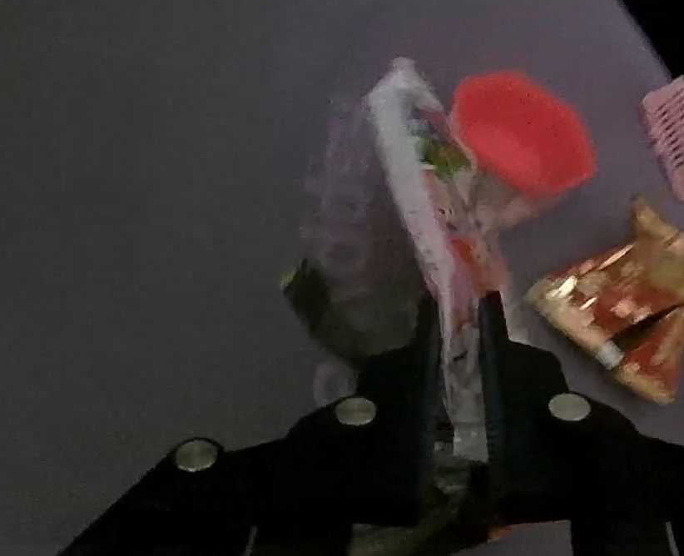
From where this photo was taken, how far away is the red bowl at (527, 141) (cm)? No need to be exact.
23 centimeters
distance from camera to the pink-and-white snack wrapper at (425, 191) (cm)? No need to be exact.
12 centimeters
The spot at (121, 326) is how far from the camera (cm)? No need to be exact.
16 centimeters
Length of the straight line joining the red-and-gold wrapper at (627, 308) and the pink-and-white snack wrapper at (425, 191) (cm)? No need to be exact.
12 centimeters
Which has the larger distance to the camera, the spot at (172, 438) or the red-and-gold wrapper at (627, 308)?
the red-and-gold wrapper at (627, 308)
Depth of the purple table at (84, 200) from the viewer (cm)? No need to be exact.
18 centimeters
Compute the depth of the spot at (332, 12) in camera coordinates. I need it in cm. No need to be exact.
26 centimeters
